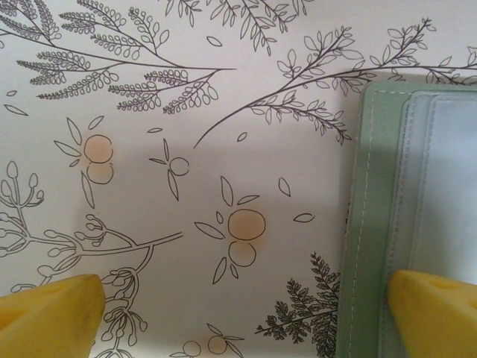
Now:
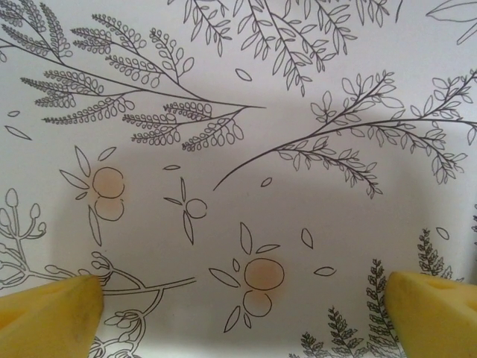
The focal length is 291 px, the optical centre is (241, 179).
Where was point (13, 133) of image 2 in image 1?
[12, 111]
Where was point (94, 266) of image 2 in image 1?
[88, 228]
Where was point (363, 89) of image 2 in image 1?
[324, 44]
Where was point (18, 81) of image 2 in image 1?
[14, 64]
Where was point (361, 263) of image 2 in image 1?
[338, 208]
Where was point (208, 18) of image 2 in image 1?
out of view
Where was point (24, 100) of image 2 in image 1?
[20, 80]
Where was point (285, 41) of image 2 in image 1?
[249, 8]
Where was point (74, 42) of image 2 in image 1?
[62, 26]
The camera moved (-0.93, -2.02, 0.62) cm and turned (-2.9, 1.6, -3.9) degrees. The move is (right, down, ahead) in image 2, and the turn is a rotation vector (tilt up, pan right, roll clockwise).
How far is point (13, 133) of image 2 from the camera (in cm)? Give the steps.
Same point in image 1: (12, 111)
Lens distortion: small
With the camera's turn undone = (12, 111) rotated by (2.9, -1.6, 3.9) degrees = (1, 77)
Disparity in y = 77 − 133 = -56 px
Pixels from centre = 77 − 179 = -102 px
Depth = (focal length × move down − pixels from centre × move ahead) ÷ disparity = (291 × (-2.02) − (-102) × 0.62) ÷ (-56) = (-587.82 − (-63.24)) ÷ (-56) = -524.58 ÷ (-56) = 9.4 cm
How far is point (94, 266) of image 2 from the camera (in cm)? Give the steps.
Same point in image 1: (88, 228)
Lens distortion: small
With the camera's turn undone = (88, 228) rotated by (2.9, -1.6, 3.9) degrees = (76, 203)
Disparity in y = 203 − 266 = -63 px
Pixels from centre = 203 − 179 = 24 px
Depth = (focal length × move down − pixels from centre × move ahead) ÷ disparity = (291 × (-2.02) − 24 × 0.62) ÷ (-63) = (-587.82 − 14.88) ÷ (-63) = -602.7 ÷ (-63) = 9.6 cm
